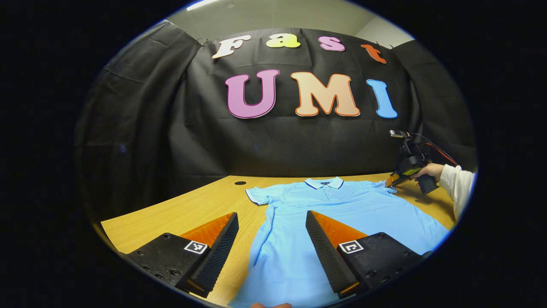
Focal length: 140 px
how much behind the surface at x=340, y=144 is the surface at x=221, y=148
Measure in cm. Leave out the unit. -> 9.5
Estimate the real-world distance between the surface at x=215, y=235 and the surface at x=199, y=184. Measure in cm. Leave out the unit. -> 77.0
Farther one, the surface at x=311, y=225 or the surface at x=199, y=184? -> surface at x=199, y=184
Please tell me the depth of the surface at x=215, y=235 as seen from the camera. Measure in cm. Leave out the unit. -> 8.7
